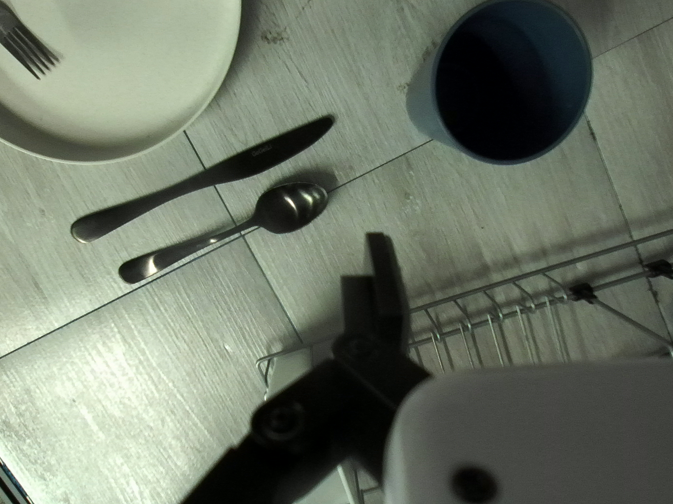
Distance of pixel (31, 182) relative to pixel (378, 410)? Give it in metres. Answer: Estimated: 0.426 metres.
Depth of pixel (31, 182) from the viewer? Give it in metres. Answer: Looks like 0.421 metres.
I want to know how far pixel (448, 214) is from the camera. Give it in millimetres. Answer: 440 millimetres or so.
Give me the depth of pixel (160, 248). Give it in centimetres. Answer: Close to 43.7 centimetres.
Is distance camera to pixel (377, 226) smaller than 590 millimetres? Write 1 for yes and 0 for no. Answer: 1
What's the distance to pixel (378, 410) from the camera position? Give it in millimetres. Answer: Depth: 100 millimetres.
